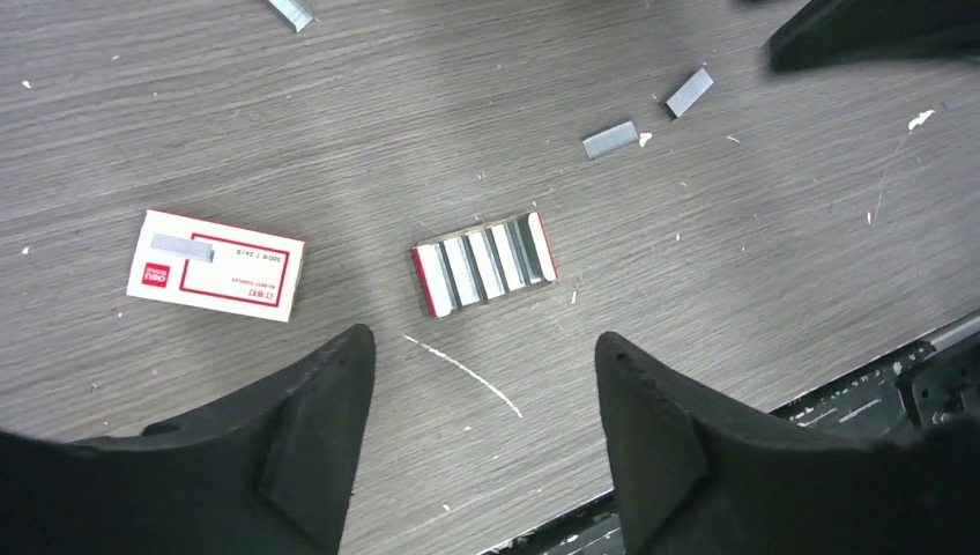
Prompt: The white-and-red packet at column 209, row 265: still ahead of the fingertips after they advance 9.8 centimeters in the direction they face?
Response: No.

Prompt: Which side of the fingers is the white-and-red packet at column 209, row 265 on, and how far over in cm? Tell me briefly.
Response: Looks like 12 centimeters to the left.

